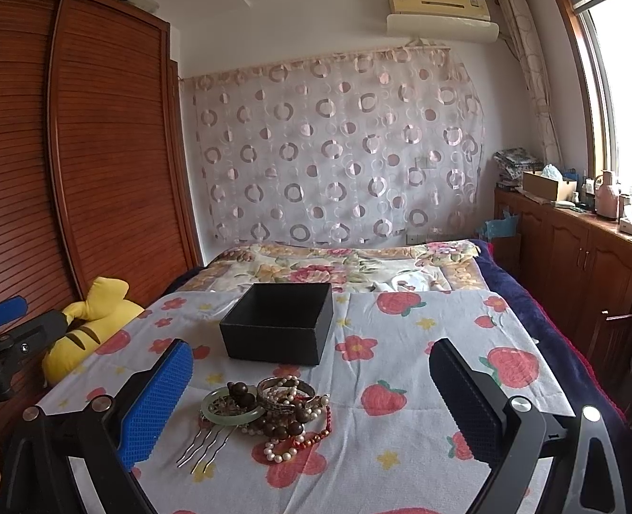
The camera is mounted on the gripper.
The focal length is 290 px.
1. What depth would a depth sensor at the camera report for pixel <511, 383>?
0.25 meters
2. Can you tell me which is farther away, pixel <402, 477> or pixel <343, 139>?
pixel <343, 139>
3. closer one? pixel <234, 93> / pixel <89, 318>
pixel <89, 318>
